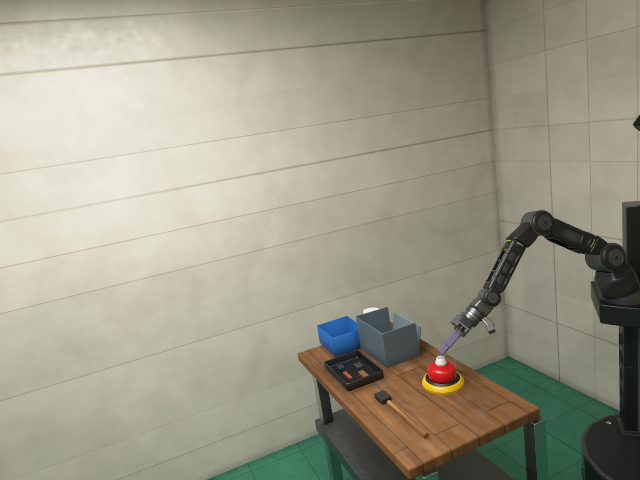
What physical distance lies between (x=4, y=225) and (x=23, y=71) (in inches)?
26.30

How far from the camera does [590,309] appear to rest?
2.705 m

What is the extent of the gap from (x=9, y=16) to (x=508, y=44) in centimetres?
254.0

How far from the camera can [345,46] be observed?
8.505 feet

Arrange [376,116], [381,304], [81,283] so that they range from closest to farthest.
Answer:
[81,283]
[376,116]
[381,304]

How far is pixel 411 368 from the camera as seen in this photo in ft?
6.158

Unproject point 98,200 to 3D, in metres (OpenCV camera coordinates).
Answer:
(-1.032, -0.184, 2.230)

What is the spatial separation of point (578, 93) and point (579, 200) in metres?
0.564

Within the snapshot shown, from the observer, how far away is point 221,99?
7.806ft

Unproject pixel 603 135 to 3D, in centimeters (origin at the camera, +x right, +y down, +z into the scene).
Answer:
(141.9, -52.3, 239.7)

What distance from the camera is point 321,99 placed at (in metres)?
2.584

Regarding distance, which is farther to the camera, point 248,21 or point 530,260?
point 530,260

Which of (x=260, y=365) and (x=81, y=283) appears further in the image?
(x=260, y=365)

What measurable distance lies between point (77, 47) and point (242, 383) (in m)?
1.845

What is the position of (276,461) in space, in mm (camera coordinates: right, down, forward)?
(-247, 1255, 2713)

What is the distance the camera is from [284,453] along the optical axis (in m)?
2.770

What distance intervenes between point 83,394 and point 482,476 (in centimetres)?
184.5

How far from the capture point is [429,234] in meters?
2.998

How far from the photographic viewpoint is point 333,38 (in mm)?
2559

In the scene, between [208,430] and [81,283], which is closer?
[81,283]

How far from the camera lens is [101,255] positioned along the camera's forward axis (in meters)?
2.271

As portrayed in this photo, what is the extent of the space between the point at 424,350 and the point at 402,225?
106.3 centimetres

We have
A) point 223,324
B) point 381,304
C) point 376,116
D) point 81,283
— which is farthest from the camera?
point 381,304
